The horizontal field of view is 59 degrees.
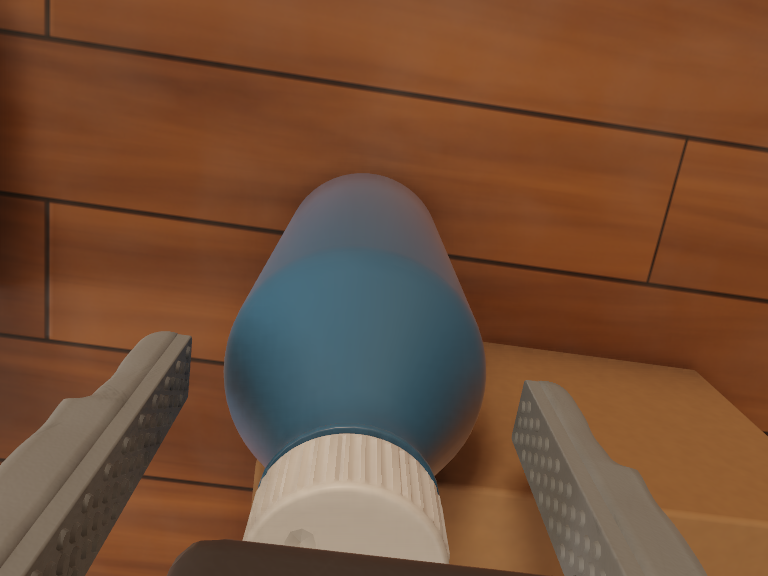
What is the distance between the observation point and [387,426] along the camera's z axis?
5.10 inches

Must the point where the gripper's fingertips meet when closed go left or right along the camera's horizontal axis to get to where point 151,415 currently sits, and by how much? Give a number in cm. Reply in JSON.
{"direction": "left", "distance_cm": 3.8}

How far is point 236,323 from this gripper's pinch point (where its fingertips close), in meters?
0.035

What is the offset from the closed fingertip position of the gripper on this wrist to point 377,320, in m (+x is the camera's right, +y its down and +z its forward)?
(0.005, -0.017, -0.016)

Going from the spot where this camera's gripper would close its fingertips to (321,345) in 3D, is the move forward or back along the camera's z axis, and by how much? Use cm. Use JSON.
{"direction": "back", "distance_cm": 2.1}

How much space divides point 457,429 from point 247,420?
49 mm

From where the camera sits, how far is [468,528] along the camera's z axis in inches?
8.32

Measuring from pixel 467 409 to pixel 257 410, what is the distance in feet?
0.164

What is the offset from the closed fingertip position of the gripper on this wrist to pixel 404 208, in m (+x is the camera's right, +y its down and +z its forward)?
(0.014, -0.053, 0.075)

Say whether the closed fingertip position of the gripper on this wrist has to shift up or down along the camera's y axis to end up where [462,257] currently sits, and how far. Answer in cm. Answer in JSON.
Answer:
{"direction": "up", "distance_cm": 3.9}

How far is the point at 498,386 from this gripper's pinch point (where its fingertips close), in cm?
12.9

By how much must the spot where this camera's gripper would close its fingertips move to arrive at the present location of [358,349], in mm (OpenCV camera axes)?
(1, -12, -23)

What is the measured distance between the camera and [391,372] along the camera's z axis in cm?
14.2

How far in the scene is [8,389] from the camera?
1.103 feet

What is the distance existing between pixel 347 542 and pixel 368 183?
0.186 m

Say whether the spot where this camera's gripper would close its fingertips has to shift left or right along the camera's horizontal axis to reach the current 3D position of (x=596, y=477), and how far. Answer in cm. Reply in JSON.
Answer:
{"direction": "right", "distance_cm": 4.6}

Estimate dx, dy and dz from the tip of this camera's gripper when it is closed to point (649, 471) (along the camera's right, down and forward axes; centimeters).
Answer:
(9.9, 3.9, 6.6)

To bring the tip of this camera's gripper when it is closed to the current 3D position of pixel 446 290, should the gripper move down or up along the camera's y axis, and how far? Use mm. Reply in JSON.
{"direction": "up", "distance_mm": 24}

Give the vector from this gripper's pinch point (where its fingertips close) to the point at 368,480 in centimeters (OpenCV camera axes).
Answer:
(0.4, 0.5, -6.2)

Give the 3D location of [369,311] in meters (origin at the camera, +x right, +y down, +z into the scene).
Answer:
(-0.003, 0.005, 0.152)
